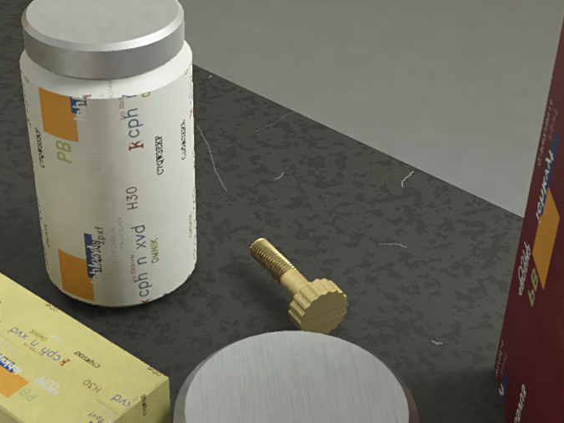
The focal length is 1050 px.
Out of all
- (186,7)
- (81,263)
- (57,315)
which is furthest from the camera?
(186,7)

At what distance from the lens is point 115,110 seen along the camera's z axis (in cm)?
39.1

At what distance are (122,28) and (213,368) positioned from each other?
130 mm

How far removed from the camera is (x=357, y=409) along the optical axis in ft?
1.185

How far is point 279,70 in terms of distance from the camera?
2.423 m

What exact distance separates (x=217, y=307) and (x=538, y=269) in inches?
5.92

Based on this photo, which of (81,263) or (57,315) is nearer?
(57,315)

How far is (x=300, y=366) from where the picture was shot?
14.87 inches

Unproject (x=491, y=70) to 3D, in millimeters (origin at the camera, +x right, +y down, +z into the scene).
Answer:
(487, -327, 2451)

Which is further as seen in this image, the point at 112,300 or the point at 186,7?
the point at 186,7

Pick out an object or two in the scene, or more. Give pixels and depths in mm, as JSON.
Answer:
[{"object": "bolt", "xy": [310, 298], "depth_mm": 429}, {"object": "jar", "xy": [112, 145], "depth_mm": 400}]

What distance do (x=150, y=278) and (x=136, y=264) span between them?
0.42 inches

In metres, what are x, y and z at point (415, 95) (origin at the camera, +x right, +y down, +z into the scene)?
(0.296, -0.259, 2.346)

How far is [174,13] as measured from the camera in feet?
1.321

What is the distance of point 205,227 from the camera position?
503 mm

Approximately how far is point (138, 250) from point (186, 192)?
0.031 metres

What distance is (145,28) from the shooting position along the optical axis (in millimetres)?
391

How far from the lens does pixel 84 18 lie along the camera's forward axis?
39.7 cm
